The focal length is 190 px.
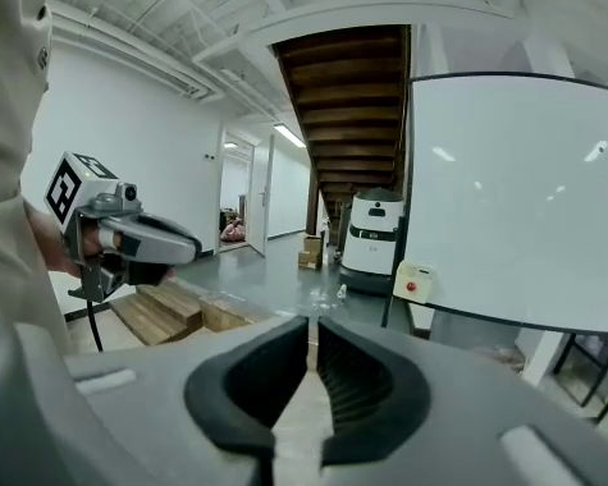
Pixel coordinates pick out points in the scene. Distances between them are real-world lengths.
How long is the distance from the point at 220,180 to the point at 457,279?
10.168ft

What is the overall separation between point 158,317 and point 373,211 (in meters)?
2.23

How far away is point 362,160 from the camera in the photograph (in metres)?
2.60

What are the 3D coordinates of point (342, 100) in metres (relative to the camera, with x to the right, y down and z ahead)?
(0.421, -1.578, 1.780)

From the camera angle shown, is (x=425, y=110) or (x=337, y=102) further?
(x=337, y=102)

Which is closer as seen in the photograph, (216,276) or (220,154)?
(216,276)

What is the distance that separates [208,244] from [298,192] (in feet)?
7.90

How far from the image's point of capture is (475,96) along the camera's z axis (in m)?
0.42

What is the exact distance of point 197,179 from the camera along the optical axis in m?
2.43

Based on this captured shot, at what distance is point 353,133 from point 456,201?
2.04 m

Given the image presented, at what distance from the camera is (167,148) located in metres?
1.91

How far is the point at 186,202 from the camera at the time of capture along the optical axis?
92.10 inches

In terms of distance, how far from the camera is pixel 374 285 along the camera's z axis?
5.894ft

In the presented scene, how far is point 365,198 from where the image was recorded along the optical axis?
1826 millimetres

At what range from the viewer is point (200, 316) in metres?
1.57

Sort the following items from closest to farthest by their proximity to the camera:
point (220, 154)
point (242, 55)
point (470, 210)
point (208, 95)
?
point (470, 210), point (242, 55), point (208, 95), point (220, 154)

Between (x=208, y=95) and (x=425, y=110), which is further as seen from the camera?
(x=208, y=95)

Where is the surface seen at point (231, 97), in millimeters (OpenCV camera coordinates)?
(-1194, -2280, 2479)

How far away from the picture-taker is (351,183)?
2990 mm

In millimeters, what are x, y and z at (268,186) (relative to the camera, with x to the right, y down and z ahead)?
(-568, -887, 2917)

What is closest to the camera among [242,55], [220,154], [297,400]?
[297,400]

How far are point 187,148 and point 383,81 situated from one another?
2510 millimetres

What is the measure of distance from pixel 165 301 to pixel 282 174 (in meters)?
3.31
